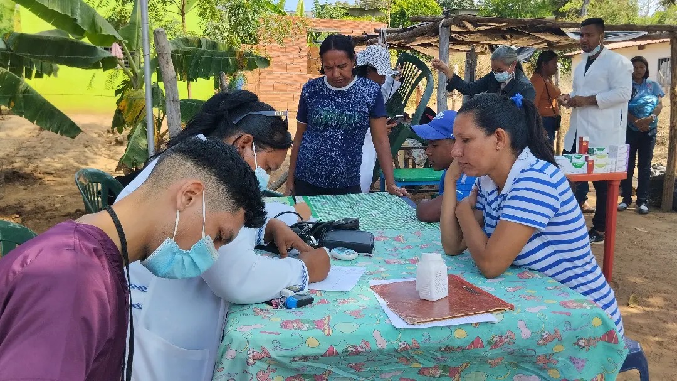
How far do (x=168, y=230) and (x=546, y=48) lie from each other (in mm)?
8839

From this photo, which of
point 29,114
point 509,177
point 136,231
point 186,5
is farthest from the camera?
point 186,5

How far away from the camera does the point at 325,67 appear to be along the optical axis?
3516 millimetres

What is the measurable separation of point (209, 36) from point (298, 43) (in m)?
5.56

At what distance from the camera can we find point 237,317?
1.61 meters

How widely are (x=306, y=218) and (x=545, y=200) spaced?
4.21ft

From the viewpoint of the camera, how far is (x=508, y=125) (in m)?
2.08

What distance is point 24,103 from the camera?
5.95 metres

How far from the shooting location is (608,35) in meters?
7.01

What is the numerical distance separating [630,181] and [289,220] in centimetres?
595

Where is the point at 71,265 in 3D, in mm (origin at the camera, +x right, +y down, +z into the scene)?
(-493, 138, 1001)

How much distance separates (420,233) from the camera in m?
2.63

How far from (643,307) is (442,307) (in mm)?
3206

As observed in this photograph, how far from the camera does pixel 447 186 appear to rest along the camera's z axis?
2.38 meters

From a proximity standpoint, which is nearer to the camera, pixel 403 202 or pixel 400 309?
pixel 400 309

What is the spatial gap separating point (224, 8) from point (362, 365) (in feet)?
27.3

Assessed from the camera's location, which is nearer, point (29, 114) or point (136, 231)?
point (136, 231)

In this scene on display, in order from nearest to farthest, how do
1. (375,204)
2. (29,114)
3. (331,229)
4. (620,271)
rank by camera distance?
(331,229), (375,204), (620,271), (29,114)

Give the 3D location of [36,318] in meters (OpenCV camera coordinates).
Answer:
(-0.50, 0.21, 0.90)

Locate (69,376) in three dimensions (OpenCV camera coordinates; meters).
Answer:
(-0.44, 0.31, 0.89)

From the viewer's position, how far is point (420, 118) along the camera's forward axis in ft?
21.9

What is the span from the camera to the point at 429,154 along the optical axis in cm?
313

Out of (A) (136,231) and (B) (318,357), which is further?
(B) (318,357)
